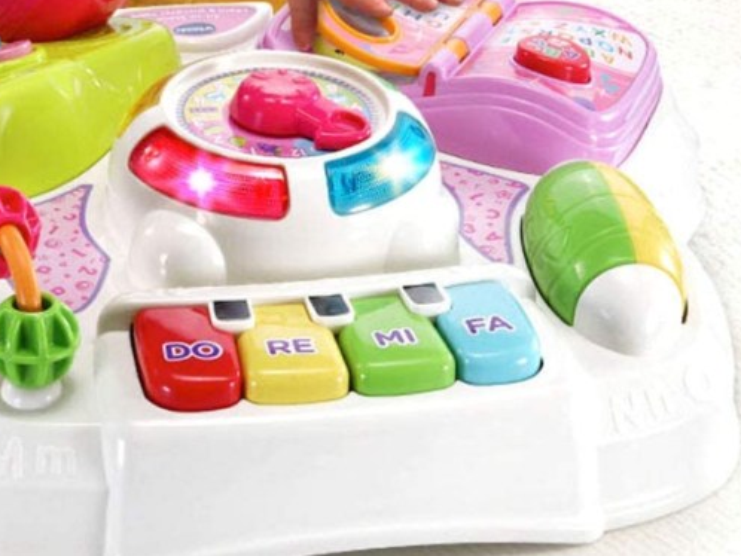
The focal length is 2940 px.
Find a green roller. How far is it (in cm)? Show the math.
Position in the image: (591, 234)
Opposite edges: (523, 231), (674, 240)
Span in the image = sqrt((674 - 523)^2 + (240 - 231)^2) = 151 px
Actual span: about 5.8 cm
Depth = focal length * actual span / span in the image = 2940 * 5.8 / 151 = 112.9 cm
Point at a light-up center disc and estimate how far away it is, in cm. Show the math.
Position in the image: (237, 139)
Opposite edges: (174, 116), (383, 110)
Span in the image = sqrt((383 - 174)^2 + (116 - 110)^2) = 209 px
Actual span: about 8.4 cm
Depth = focal length * actual span / span in the image = 2940 * 8.4 / 209 = 118.2 cm
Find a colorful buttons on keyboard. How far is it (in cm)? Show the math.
Position in the image: (326, 357)
Opposite edges: (137, 360), (537, 335)
Span in the image = sqrt((537 - 137)^2 + (360 - 335)^2) = 401 px
Actual span: about 14.6 cm
Depth = focal length * actual span / span in the image = 2940 * 14.6 / 401 = 107.0 cm
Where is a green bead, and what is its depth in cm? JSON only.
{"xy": [33, 344], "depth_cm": 106.0}
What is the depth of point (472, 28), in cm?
127.6
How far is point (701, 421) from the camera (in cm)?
110.5
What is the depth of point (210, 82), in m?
1.205
